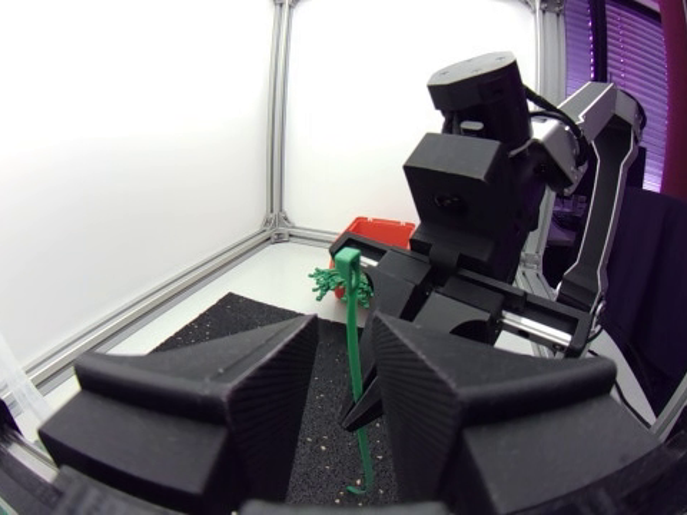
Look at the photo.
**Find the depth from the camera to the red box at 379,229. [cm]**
76.7 centimetres or so.

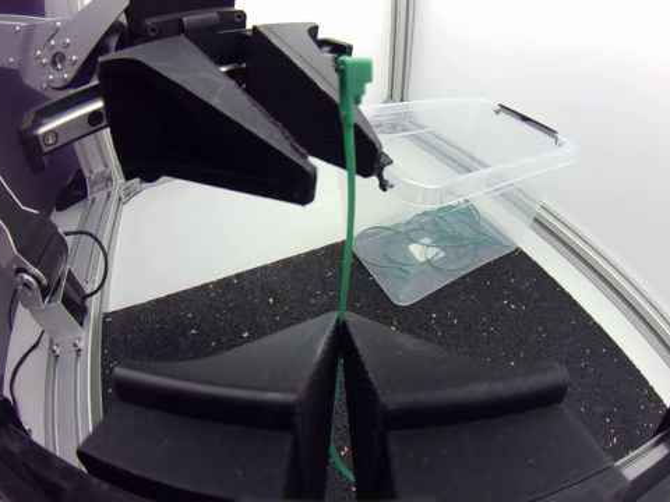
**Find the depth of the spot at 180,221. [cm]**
50.1 centimetres or so.

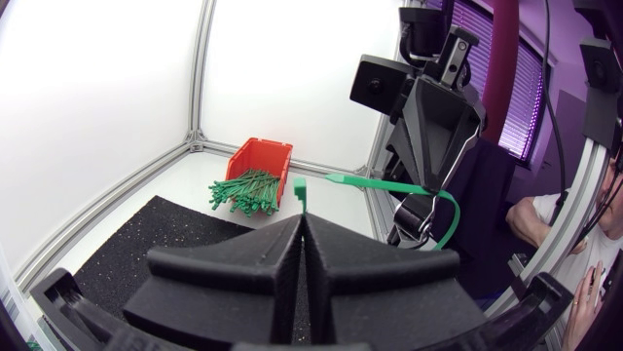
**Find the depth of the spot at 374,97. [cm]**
19.1 centimetres or so.

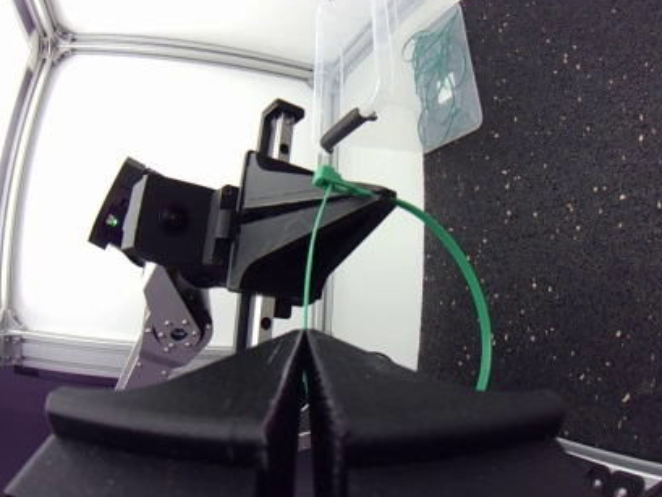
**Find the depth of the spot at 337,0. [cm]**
50.4 centimetres or so.

